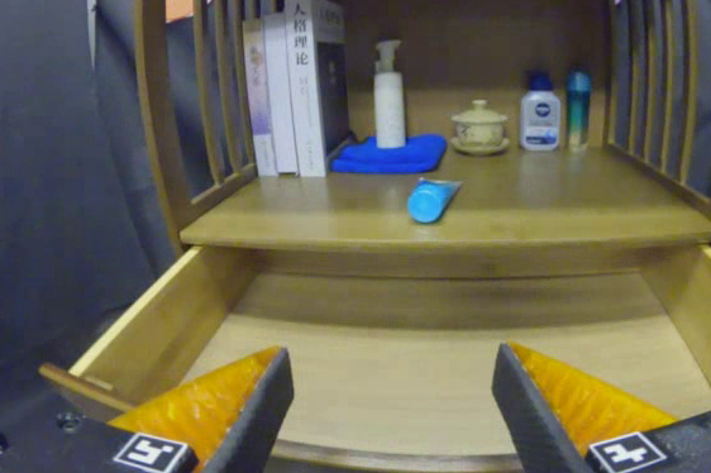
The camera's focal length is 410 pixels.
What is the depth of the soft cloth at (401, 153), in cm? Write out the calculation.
Real size ≈ 14.6 cm
Edges: (335, 157), (442, 152)
Apparent size = √((442 - 335)² + (157 - 152)²) = 107 px
Distance from the camera = focal length × real size / apparent size = 410 × 14.6 / 107 = 55.9 cm
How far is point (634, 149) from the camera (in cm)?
50.7
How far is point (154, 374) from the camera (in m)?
0.26
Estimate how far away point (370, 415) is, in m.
0.28
